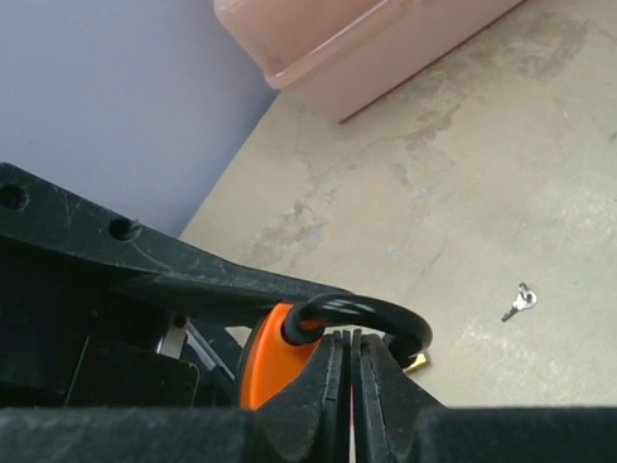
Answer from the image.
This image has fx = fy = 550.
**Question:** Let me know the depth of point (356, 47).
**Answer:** 57.6 cm.

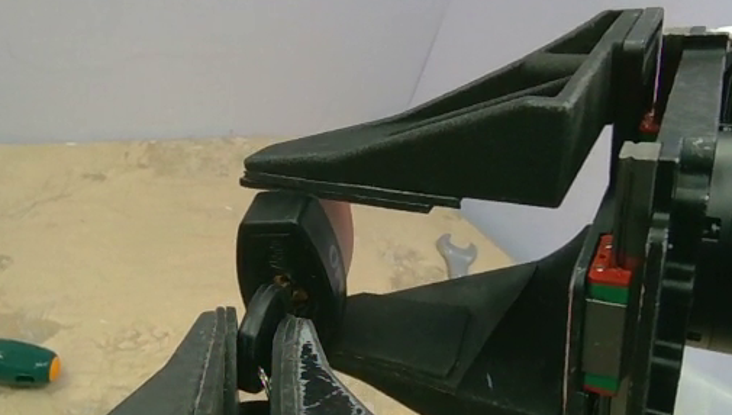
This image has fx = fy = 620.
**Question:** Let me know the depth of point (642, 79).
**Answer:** 15.8 cm.

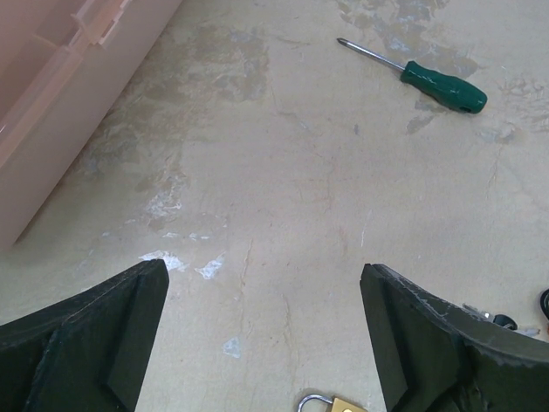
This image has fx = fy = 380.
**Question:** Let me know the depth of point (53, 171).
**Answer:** 30.9 cm.

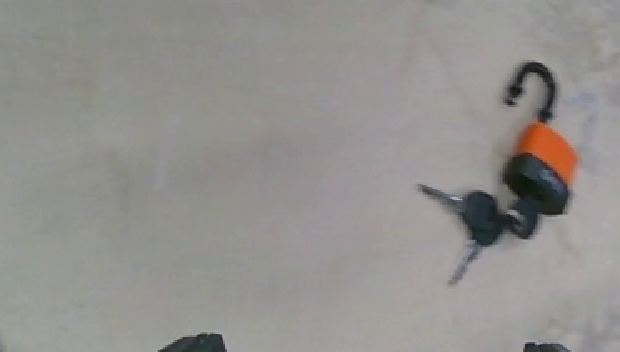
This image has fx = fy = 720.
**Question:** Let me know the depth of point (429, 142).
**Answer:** 40.7 cm.

